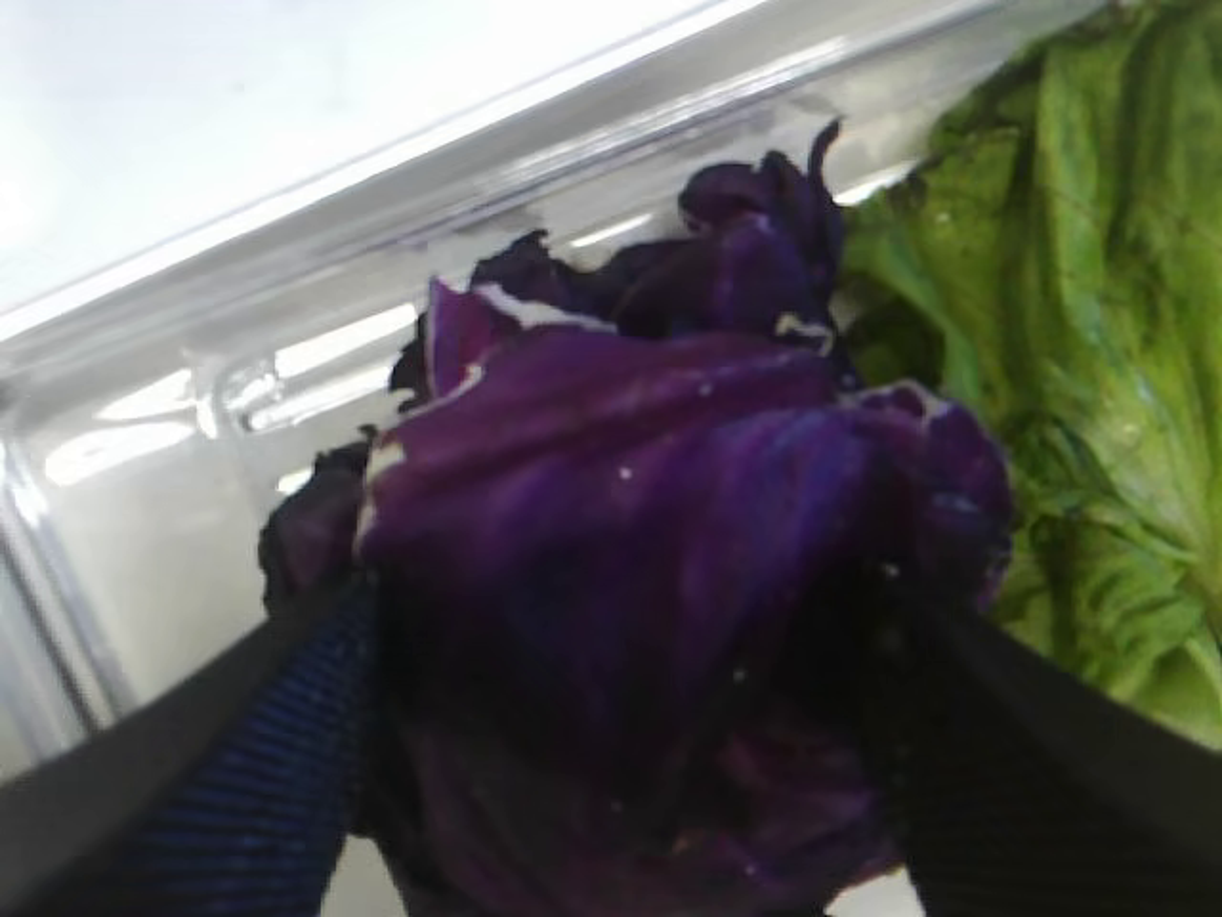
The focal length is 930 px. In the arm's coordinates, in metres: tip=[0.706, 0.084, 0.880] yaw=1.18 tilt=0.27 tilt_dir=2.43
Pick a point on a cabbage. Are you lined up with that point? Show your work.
Cabbage: at (648, 574)
Where the gripper would land: (621, 631)
Error right in the picture ≈ 0.002 m
Error up in the picture ≈ 0.012 m
Picture right, in the arm's axes = (cos(yaw), sin(yaw)) = (cos(1.18), sin(1.18)) = (0.381, 0.925)
Picture up, in the arm's axes = (-sin(yaw), cos(yaw)) = (-0.925, 0.381)
Move = error right × picture right + error up × picture up = 0.002 × (0.381, 0.925) + 0.012 × (-0.925, 0.381) = (-0.010, 0.006) m
Goal = tip + move = (0.706, 0.084) + (-0.010, 0.006) = (0.696, 0.090) m
Distance to move = √((-0.010)² + 0.006²) = 0.012 m
Lined up (within 0.02 m)? 0.012 < 0.02, so yes
